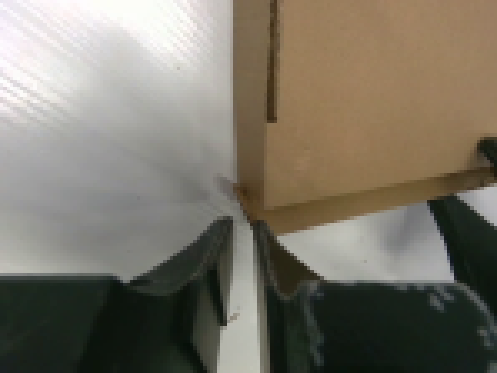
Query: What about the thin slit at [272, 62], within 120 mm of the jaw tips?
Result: yes
